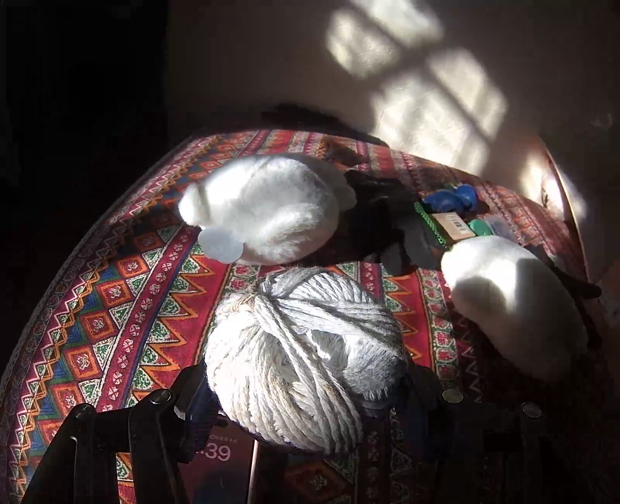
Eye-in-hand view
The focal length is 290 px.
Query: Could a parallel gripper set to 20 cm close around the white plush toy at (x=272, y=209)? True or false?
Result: true
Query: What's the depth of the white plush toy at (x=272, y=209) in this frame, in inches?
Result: 9.6 in
